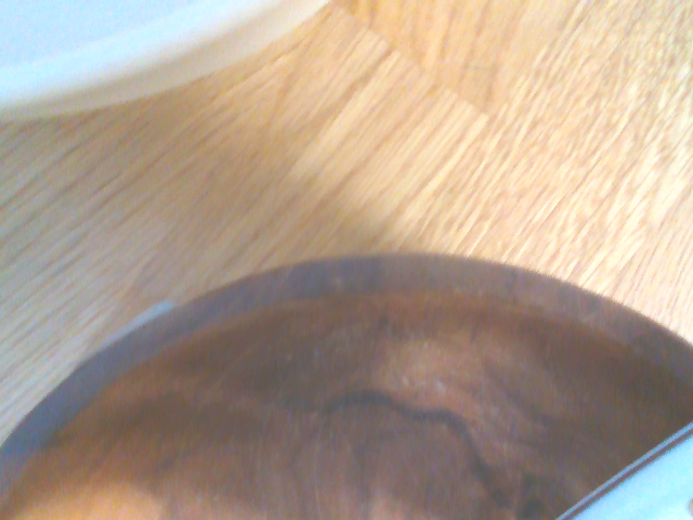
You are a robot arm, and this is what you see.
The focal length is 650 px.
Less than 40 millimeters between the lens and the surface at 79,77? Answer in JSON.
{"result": false}
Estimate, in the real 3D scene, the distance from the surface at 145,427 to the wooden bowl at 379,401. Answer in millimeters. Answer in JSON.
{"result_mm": 51}
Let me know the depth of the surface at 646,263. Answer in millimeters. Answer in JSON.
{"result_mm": 166}
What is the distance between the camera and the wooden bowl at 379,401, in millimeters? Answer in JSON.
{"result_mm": 152}
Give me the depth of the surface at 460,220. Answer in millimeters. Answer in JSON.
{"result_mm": 166}
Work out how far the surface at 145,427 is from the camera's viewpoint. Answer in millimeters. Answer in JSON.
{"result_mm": 136}
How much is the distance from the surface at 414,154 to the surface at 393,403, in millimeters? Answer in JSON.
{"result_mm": 62}
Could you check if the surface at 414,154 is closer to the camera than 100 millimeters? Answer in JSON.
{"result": false}
